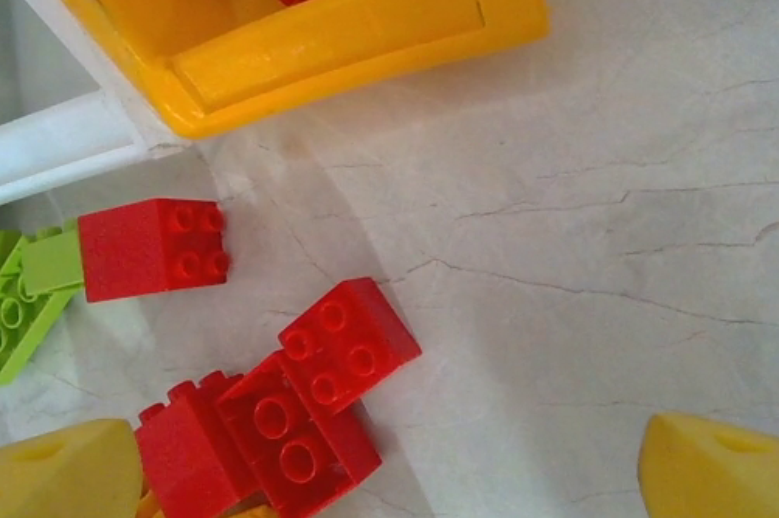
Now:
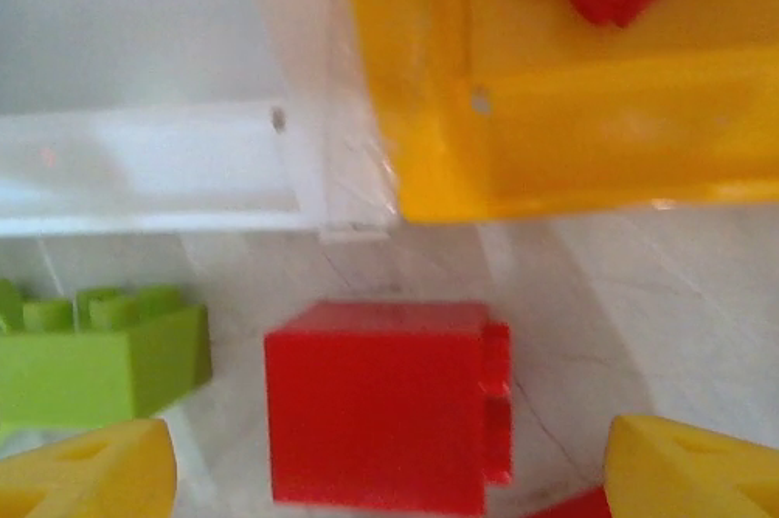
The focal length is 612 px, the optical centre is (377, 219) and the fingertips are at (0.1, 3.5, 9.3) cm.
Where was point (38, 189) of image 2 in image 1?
[29, 157]
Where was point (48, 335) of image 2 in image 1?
[44, 239]
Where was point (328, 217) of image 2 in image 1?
[146, 143]
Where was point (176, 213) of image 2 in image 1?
[89, 158]
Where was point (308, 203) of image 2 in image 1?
[134, 138]
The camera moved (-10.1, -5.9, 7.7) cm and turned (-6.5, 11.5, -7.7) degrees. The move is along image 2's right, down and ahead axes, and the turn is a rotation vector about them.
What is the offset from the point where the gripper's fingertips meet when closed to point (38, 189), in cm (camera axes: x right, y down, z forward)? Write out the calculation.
In image 1: (29, 157)
Lens distortion: small
Without the rotation = (29, 157) rotated by (6.5, -11.5, 7.7) degrees = (-150, 6)
Parallax in x = -150 - 38 = -188 px
Pixels from centre = -150 - 377 = -527 px
Depth = (focal length · move right - pixels from centre · move ahead) / parallax = (612 · (-10.1) - (-527) · 7.7) / (-188) = (-6181.2 - (-4057.9)) / (-188) = -2123.3 / (-188) = 11.3 cm
Right of the camera = (x - centre x) · depth / focal length = (38 - 377) · 11.3 / 612 = -6.3 cm
Down from the camera = (y - centre y) · depth / focal length = (189 - 219) · 11.3 / 612 = -0.6 cm
Offset = (right, down, depth) - fingertips = (-6.3, -0.6, 11.3) - (0.1, 3.5, 9.3) = (-6.4, -4.1, 2.0) cm
If I closed now, would that point be between the fingertips? no
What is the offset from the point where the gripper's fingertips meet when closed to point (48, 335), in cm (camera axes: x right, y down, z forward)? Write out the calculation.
In image 1: (44, 239)
Lens distortion: small
Without the rotation = (44, 239) rotated by (6.5, -11.5, 7.7) degrees = (-135, 106)
Parallax in y = 106 - 335 = -229 px
Pixels from centre = 106 - 219 = -113 px
Depth = (focal length · move down - pixels from centre · move ahead) / parallax = (612 · (-5.9) - (-113) · 7.7) / (-229) = (-3610.8 - (-870.1)) / (-229) = -2740.7 / (-229) = 12.0 cm
Right of the camera = (x - centre x) · depth / focal length = (48 - 377) · 12.0 / 612 = -6.5 cm
Down from the camera = (y - centre y) · depth / focal length = (335 - 219) · 12.0 / 612 = 2.3 cm
Offset = (right, down, depth) - fingertips = (-6.5, 2.3, 12.0) - (0.1, 3.5, 9.3) = (-6.6, -1.2, 2.7) cm
If I closed now, would that point be between the fingertips? no
